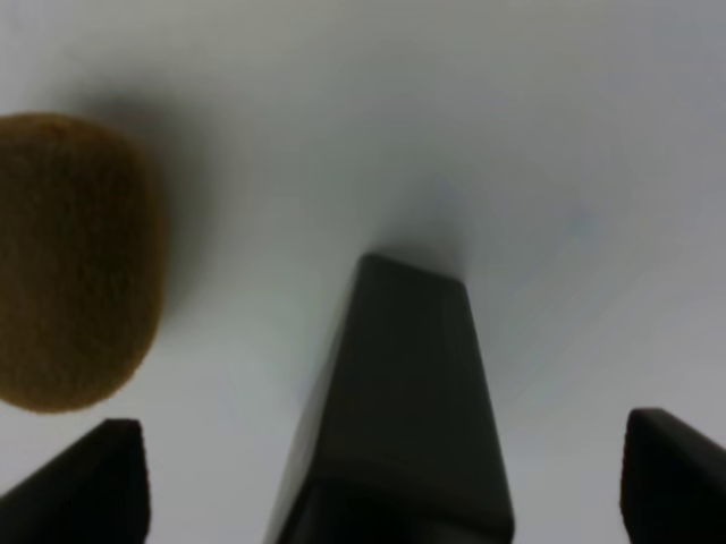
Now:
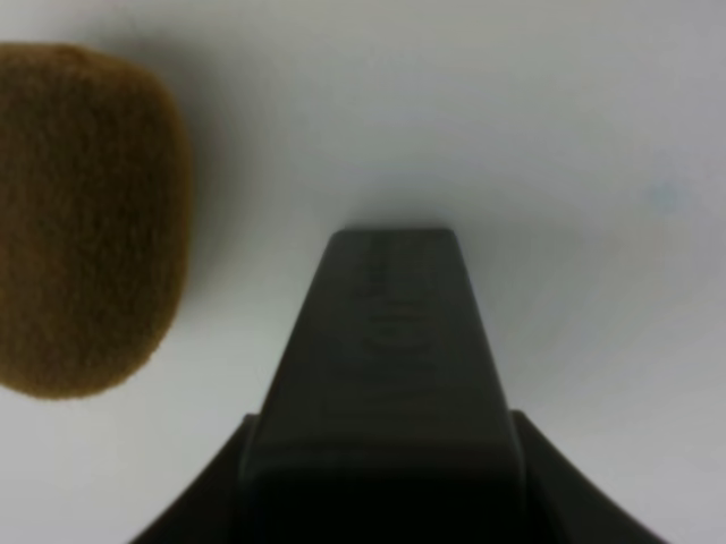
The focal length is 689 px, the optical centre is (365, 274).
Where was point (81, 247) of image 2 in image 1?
[67, 293]
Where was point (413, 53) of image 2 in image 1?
[357, 102]
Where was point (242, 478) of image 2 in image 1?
on the gripper
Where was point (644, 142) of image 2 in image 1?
[564, 174]
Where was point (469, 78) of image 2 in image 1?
[407, 122]
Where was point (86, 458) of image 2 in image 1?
hidden
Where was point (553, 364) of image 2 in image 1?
[491, 366]
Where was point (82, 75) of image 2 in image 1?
[61, 150]
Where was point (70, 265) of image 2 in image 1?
[59, 308]
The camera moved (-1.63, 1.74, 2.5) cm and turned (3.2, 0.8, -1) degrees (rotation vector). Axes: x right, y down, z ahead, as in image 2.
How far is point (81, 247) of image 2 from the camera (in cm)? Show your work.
Same point in image 1: (67, 293)
Lens distortion: small
Without the rotation = (67, 293) rotated by (-3.2, -0.8, 1) degrees = (54, 327)
Disparity in y = 327 − 247 = 80 px
Pixels from centre = 327 − 274 = 53 px
Depth = (focal length × move down − pixels from centre × move ahead) / disparity = (689 × 1.74 − 53 × 2.5) / 80 = (1198.86 − 132.5) / 80 = 1066.36 / 80 = 13.3 cm
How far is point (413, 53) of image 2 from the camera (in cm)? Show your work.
Same point in image 1: (357, 102)
Lens distortion: small
Without the rotation = (357, 102) rotated by (-3.2, -0.8, 1) degrees = (350, 142)
Disparity in y = 142 − 53 = 89 px
Pixels from centre = 142 − 274 = -132 px
Depth = (focal length × move down − pixels from centre × move ahead) / disparity = (689 × 1.74 − (-132) × 2.5) / 89 = (1198.86 − (-330)) / 89 = 1528.86 / 89 = 17.2 cm
